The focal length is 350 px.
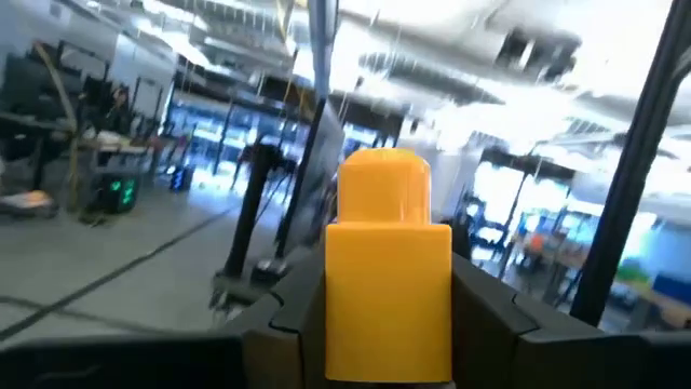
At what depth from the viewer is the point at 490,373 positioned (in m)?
0.067

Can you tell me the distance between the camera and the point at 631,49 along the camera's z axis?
3.029m

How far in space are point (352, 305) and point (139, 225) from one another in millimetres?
4720

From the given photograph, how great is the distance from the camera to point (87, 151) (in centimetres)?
387.5

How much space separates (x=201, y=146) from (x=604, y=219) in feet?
18.652

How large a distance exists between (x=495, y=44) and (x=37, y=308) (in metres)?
4.371

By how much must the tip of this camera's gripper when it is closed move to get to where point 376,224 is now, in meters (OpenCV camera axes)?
(-0.003, -0.012, -0.019)

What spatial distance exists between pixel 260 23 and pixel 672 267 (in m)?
5.585

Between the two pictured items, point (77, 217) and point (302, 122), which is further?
point (302, 122)

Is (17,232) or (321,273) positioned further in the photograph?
(17,232)

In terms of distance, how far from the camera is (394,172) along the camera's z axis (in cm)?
9.3

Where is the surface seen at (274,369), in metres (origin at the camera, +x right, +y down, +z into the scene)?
(-0.010, 0.024, 0.049)

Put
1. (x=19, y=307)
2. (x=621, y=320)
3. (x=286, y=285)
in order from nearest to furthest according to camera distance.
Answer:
1. (x=286, y=285)
2. (x=19, y=307)
3. (x=621, y=320)

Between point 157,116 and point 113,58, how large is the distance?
0.920 metres

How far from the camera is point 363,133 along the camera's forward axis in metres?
5.095

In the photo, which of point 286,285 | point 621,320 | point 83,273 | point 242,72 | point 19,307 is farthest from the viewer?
point 242,72

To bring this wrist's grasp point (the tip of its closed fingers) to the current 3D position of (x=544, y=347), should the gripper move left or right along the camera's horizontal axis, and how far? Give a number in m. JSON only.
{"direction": "right", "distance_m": 0.019}

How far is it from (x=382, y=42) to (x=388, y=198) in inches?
171.08

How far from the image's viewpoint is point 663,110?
523mm

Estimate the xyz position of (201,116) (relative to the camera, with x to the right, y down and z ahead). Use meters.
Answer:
(-2.279, -1.269, 5.404)

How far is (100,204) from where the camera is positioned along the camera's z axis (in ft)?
13.305

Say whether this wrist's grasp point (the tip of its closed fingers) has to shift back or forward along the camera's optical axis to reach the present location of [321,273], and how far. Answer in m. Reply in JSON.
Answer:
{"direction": "back", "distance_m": 0.024}

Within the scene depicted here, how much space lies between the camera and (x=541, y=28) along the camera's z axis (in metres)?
3.142

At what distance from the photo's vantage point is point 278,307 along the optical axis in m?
0.068

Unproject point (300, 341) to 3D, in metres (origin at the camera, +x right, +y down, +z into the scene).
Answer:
(-0.008, 0.025, 0.061)

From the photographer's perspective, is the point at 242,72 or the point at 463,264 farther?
the point at 242,72

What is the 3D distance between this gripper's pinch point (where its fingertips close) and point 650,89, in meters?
0.647
